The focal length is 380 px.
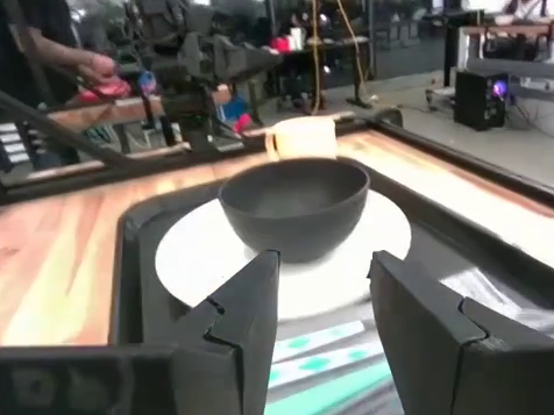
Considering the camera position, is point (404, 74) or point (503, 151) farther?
point (404, 74)

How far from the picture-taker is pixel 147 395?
0.115 ft

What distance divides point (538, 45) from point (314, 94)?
2480 millimetres

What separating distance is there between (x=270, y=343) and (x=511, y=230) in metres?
0.39

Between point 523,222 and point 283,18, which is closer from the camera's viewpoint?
point 523,222

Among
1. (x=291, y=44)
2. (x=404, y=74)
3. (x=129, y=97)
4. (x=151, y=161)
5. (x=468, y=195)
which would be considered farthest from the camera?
(x=404, y=74)

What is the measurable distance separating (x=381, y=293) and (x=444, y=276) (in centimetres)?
27.8

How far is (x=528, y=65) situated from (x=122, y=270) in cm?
370.1

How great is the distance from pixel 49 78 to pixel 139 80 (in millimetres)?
404

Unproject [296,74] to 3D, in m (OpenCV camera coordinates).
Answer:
(0.250, -1.678, 4.772)

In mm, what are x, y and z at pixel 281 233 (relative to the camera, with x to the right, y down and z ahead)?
(4, 22, 325)

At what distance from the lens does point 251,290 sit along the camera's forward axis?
0.08 metres

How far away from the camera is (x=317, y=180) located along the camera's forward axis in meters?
0.44

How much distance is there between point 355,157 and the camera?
666 millimetres

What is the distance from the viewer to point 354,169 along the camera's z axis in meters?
0.40

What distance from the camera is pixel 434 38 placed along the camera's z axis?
4995mm

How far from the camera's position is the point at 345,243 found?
1.330ft

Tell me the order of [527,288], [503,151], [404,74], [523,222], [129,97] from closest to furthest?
[527,288] → [523,222] → [129,97] → [503,151] → [404,74]

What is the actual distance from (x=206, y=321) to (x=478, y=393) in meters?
0.04

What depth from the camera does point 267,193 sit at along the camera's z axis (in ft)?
1.43

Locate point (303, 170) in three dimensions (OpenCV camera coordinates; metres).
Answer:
(0.031, -0.044, 0.442)

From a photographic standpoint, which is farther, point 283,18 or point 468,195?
point 283,18

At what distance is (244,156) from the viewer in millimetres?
751
